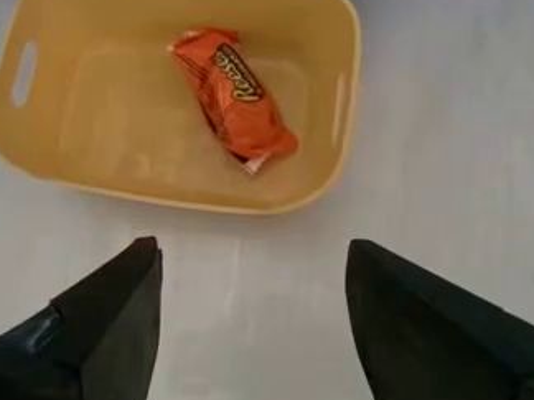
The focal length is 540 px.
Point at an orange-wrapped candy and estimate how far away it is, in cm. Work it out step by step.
Location: (241, 111)
Edges: (196, 32), (268, 159)
Size in pixels = sqrt((268 - 196)^2 + (159 - 32)^2) = 146 px
True size ≈ 7.2 cm
Distance = focal length * true size / size in pixels = 540 * 7.2 / 146 = 26.6 cm
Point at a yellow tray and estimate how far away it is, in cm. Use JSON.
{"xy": [98, 124], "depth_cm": 28.3}
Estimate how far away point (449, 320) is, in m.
0.069
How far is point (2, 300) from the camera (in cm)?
27.1
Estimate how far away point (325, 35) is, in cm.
24.1
